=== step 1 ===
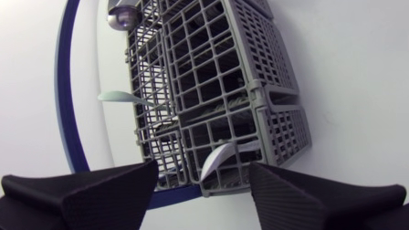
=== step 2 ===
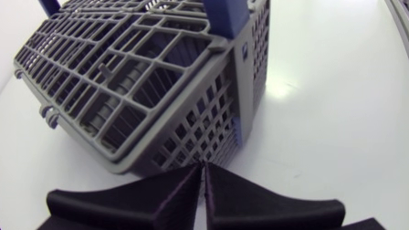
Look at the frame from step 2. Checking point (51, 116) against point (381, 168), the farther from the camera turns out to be point (381, 168).
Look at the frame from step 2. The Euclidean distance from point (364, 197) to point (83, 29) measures 0.269 meters.
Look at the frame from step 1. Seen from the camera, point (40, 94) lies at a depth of 0.469 meters.
